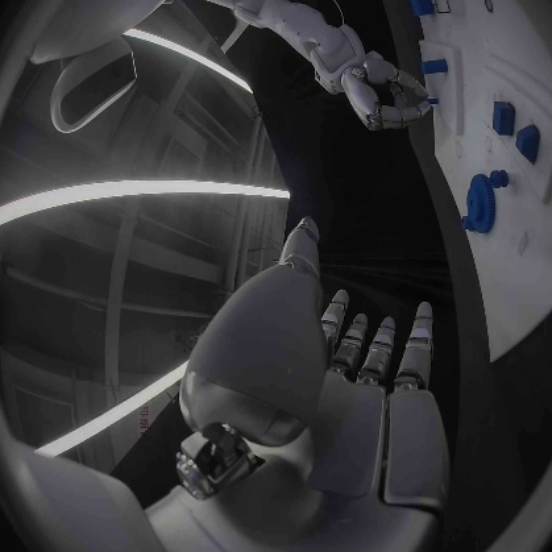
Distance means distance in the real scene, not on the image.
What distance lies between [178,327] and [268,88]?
99.24 inches

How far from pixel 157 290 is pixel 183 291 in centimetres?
36.0

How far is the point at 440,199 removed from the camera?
284mm

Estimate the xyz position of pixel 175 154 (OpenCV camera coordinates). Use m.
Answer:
(-1.337, -1.236, 1.925)

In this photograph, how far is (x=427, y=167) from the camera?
343mm

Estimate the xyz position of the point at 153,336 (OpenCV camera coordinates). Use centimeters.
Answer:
(-168.5, 68.0, 209.9)

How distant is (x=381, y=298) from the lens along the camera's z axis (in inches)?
32.54

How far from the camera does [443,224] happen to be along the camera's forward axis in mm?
286

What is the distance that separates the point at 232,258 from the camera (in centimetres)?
208.7

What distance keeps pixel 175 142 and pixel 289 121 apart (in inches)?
65.18

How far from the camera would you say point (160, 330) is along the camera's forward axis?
2.16m

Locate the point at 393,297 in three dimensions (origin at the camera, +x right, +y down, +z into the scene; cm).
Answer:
(59.3, 9.4, 78.4)

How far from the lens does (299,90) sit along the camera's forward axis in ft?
3.13

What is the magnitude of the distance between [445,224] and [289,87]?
125.6 centimetres

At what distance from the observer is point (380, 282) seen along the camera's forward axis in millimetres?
880

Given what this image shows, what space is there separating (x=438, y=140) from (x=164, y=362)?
306.9cm

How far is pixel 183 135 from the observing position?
1.94 metres
